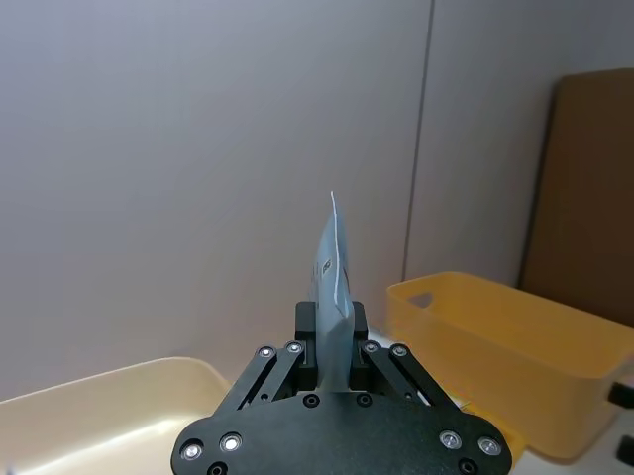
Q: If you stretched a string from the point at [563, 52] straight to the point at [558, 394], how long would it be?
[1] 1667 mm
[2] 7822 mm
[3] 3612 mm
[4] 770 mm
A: 4
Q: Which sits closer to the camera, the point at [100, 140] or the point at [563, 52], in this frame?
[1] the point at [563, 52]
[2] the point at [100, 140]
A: 2
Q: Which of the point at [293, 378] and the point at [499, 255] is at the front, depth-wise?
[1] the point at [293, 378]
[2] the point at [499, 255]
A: 1
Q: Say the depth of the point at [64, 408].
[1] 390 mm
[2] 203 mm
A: 1
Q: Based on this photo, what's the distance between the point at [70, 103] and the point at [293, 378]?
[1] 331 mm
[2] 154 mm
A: 1
